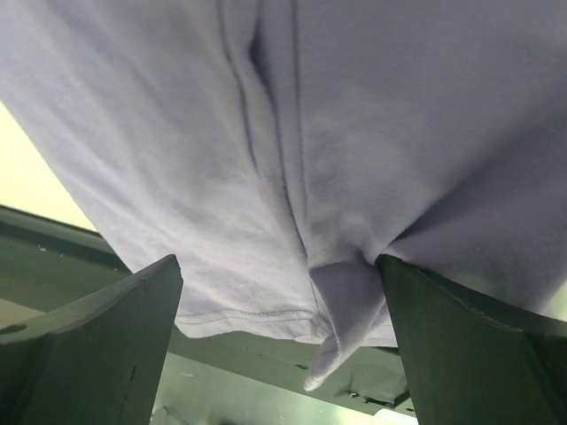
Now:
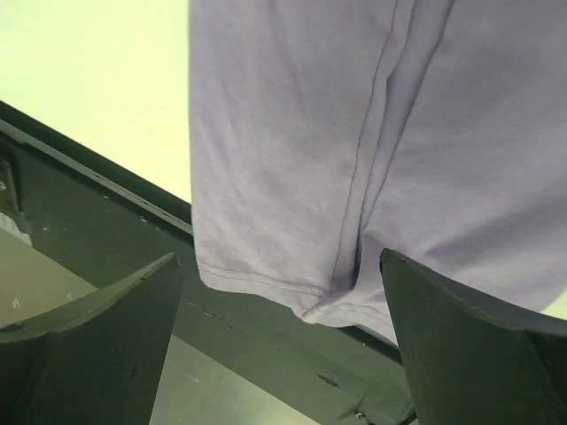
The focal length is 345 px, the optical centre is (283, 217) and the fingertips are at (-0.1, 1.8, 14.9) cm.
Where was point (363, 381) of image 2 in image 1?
[346, 366]
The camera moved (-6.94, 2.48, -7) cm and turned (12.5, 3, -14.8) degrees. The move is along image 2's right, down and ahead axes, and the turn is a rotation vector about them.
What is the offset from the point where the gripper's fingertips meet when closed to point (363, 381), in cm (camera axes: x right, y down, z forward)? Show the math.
Match in image 1: (346, 366)
Lens distortion: small
Corrected for the turn = (346, 366) rotated by (-12.5, -3, 14.8) degrees = (279, 475)
Disparity in y = 475 − 381 = 94 px
Pixels from centre = 475 − 217 = 258 px
Depth = (focal length × move down − pixels from centre × move ahead) ÷ disparity = (345 × 2.48 − 258 × (-7)) ÷ 94 = (855.6 − (-1806)) ÷ 94 = 2661.6 ÷ 94 = 28.3 cm
Right of the camera = (x − centre x) × depth ÷ focal length = (363 − 283) × 28.3 ÷ 345 = 6.6 cm
Down from the camera = (y − centre y) × depth ÷ focal length = (381 − 217) × 28.3 ÷ 345 = 13.5 cm
From the fingertips = (right, down, depth) − fingertips = (6.6, 13.5, 28.3) − (-0.1, 1.8, 14.9) = (6.7, 11.7, 13.4) cm
Between the fingers? no
